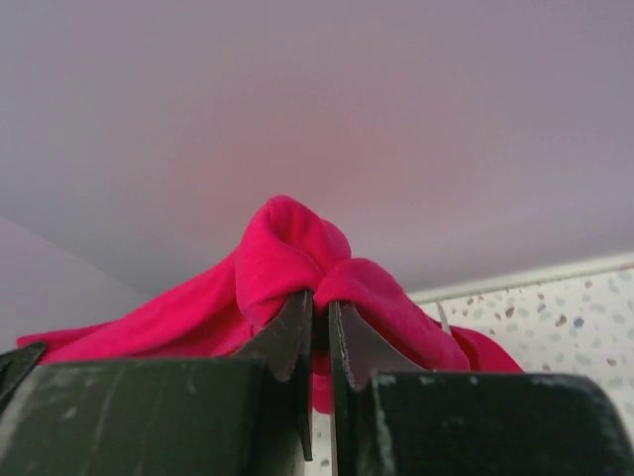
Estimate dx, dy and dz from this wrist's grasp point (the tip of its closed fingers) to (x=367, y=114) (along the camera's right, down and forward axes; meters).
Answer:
(0.049, -0.165, 0.292)

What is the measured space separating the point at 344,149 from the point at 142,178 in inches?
12.54

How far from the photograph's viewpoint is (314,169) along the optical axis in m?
0.52

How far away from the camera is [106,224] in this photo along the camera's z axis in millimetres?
710

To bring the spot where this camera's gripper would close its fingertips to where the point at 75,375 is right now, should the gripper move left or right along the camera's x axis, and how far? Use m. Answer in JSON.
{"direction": "left", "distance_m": 0.020}

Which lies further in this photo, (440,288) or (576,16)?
(440,288)

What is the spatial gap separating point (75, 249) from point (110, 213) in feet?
0.68

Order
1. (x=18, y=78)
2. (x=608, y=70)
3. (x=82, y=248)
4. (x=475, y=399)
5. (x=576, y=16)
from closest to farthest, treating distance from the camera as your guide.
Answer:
(x=475, y=399) < (x=576, y=16) < (x=608, y=70) < (x=18, y=78) < (x=82, y=248)

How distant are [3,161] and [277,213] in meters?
0.67

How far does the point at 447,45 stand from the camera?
366 millimetres

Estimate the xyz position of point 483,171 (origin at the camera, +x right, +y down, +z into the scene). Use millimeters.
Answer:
(200, -92, 487)

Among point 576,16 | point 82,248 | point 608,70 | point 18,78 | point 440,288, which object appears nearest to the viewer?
point 576,16

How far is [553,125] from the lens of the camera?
421 mm

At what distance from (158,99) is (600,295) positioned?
664mm

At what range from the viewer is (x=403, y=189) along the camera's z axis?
0.53 meters

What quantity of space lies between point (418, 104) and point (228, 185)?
11.62 inches

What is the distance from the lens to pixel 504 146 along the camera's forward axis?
1.485ft

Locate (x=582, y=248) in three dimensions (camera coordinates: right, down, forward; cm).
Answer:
(39.1, 0.6, 58.5)

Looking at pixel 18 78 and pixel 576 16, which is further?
pixel 18 78

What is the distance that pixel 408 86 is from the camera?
16.00 inches

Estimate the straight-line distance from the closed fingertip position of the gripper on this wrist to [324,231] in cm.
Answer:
2.3

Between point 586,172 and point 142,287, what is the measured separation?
0.89 m

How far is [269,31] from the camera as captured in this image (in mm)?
376

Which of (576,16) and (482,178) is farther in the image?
(482,178)

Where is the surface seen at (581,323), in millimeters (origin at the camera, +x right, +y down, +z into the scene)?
(374, 116, 563)

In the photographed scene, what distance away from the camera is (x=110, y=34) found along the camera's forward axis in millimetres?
401

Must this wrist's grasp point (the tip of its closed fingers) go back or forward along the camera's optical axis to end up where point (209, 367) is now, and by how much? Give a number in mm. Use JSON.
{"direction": "back", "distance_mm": 116}
